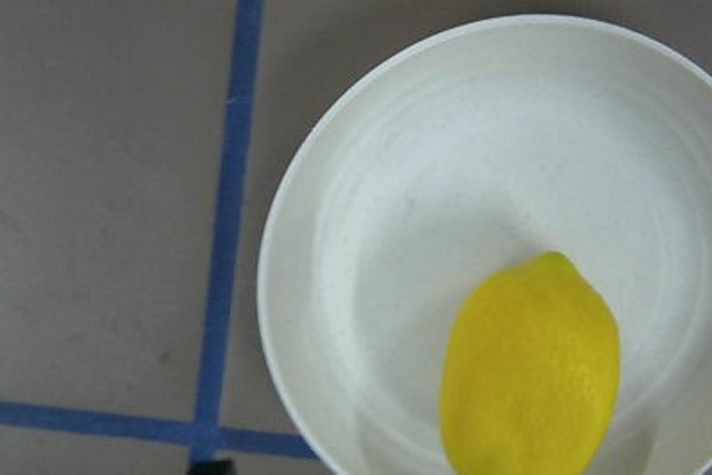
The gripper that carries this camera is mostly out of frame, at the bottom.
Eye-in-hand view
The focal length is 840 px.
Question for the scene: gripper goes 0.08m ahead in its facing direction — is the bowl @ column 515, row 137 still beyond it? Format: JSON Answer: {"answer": true}
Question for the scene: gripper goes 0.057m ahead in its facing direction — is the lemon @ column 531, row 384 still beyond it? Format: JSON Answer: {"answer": true}
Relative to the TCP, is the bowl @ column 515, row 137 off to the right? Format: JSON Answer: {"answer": true}
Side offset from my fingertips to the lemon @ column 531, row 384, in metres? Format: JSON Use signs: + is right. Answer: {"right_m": 0.023}
